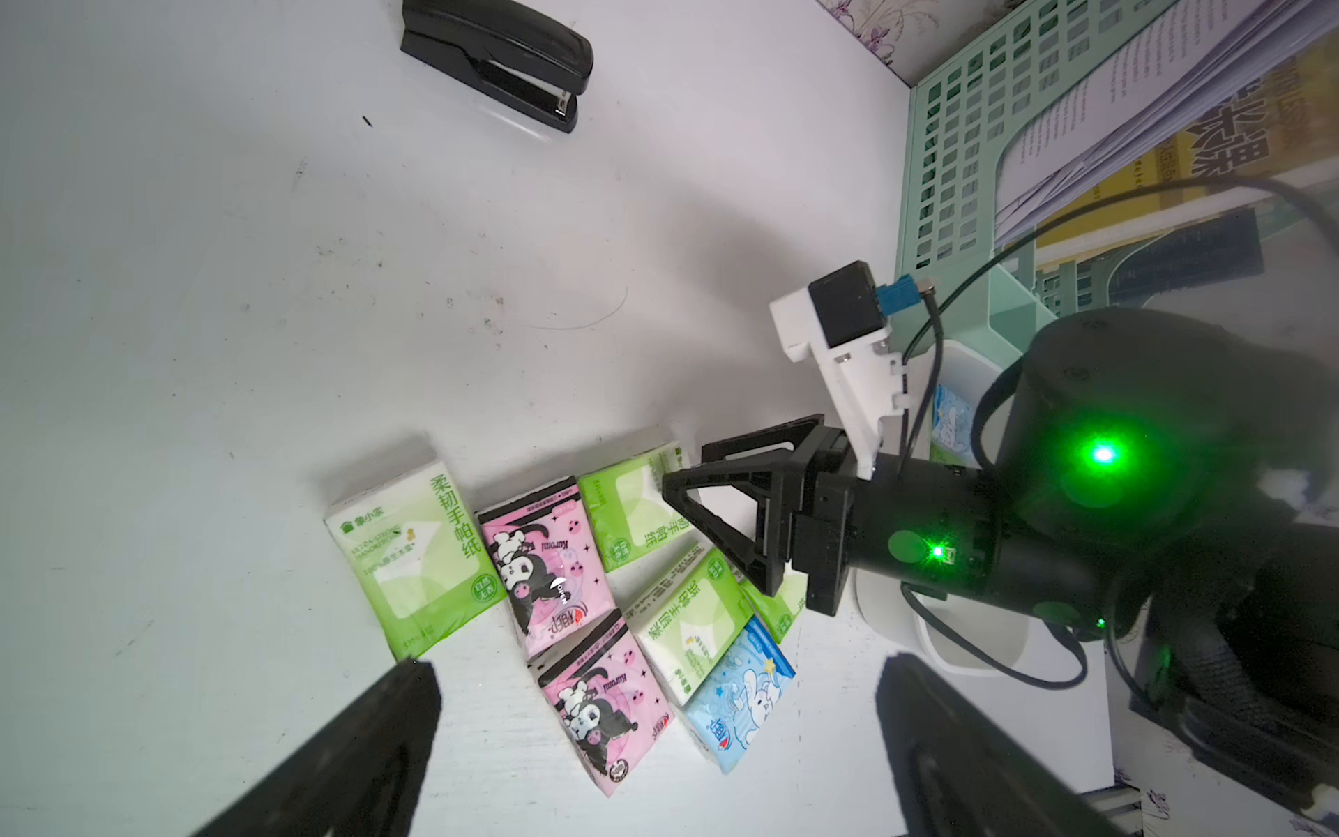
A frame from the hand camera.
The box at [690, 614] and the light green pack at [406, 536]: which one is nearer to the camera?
It looks like the light green pack is nearer.
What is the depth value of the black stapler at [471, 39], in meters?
It's roughly 0.259 meters from the lens.
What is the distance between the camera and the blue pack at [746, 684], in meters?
0.295 meters from the camera.
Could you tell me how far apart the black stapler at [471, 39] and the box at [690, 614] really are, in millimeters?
Close to 331 millimeters.
